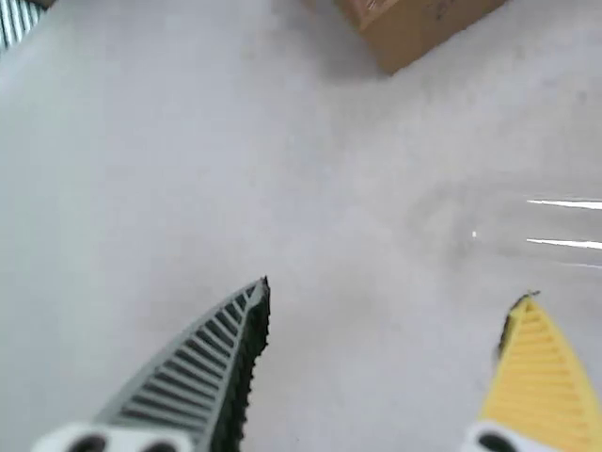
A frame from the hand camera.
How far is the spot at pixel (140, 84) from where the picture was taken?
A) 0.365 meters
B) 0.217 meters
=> A
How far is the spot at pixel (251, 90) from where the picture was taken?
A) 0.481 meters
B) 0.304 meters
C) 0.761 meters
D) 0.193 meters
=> B
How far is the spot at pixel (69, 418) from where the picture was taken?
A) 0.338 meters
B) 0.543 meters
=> A
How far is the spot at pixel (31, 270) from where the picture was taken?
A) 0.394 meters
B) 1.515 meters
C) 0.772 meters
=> A
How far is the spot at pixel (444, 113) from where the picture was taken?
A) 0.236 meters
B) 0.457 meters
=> A
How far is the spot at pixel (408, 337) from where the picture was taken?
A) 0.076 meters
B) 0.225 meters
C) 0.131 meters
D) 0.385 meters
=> B
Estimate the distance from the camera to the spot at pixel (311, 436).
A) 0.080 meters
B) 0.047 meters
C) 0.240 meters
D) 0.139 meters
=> C
